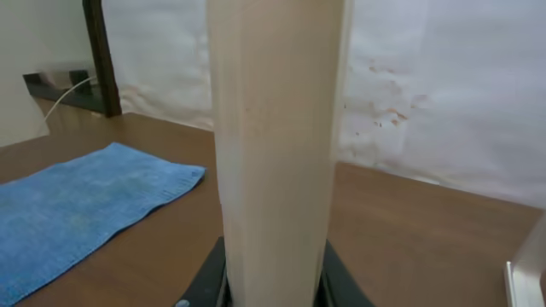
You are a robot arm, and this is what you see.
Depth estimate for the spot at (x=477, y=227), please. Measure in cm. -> 37.6
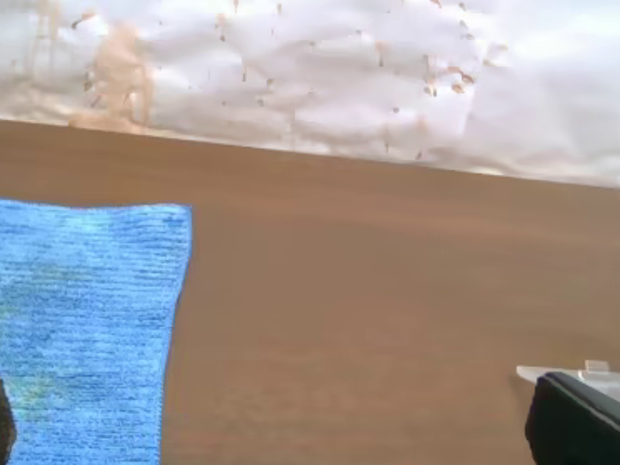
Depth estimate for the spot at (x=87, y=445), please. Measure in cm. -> 26.7
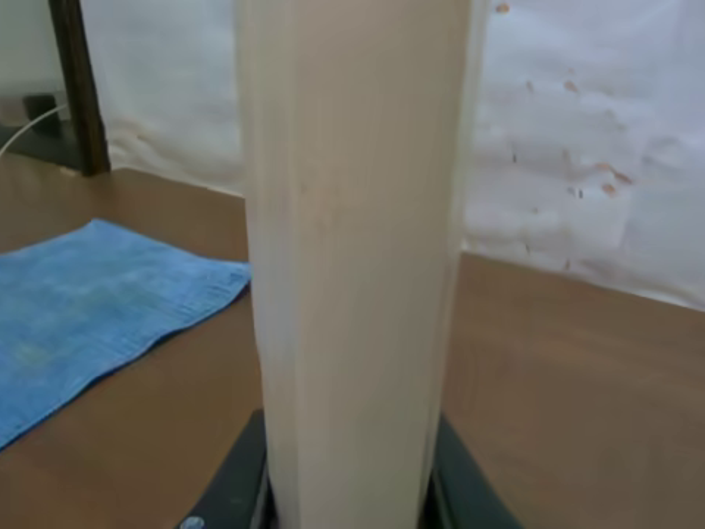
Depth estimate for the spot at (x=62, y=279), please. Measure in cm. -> 49.3
